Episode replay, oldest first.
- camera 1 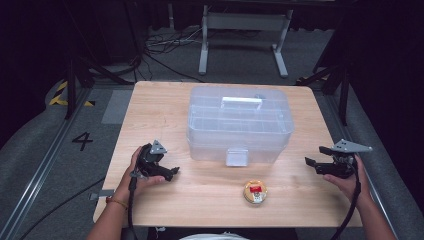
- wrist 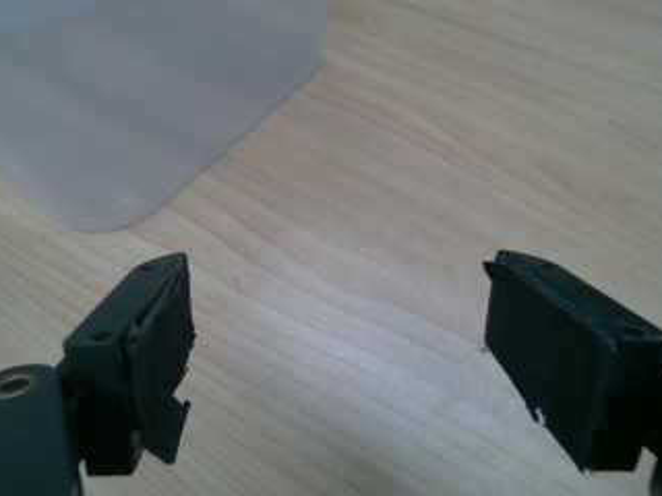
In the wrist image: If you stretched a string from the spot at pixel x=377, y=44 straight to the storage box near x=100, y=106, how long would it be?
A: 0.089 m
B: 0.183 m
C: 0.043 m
B
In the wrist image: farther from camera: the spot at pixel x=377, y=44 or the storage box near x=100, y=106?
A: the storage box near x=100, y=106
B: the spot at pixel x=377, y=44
B
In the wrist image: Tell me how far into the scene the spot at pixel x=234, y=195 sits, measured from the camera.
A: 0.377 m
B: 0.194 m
B
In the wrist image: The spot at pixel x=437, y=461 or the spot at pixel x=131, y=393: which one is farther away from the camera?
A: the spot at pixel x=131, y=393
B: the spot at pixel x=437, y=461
B
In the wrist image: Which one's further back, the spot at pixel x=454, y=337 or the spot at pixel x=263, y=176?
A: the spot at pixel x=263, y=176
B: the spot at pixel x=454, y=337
A
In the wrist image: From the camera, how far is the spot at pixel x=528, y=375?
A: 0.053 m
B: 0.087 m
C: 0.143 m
B
